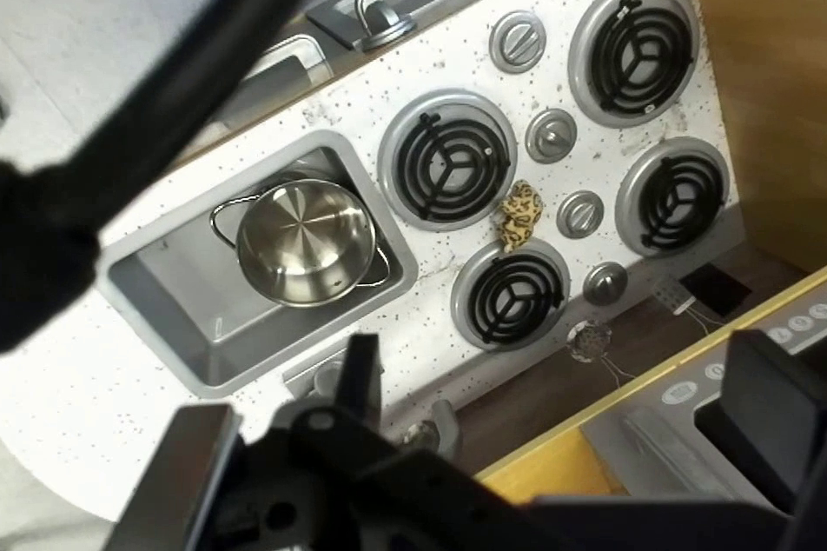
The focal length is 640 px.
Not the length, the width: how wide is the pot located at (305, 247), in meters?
Close to 0.131 meters.
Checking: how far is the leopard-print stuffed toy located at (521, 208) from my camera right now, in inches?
Roughly 24.6 inches.
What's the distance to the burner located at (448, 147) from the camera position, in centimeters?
The depth is 58.1 centimeters.
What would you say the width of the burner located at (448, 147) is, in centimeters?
Probably around 12.9 centimeters.
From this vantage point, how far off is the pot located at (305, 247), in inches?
I'd say 24.1 inches.
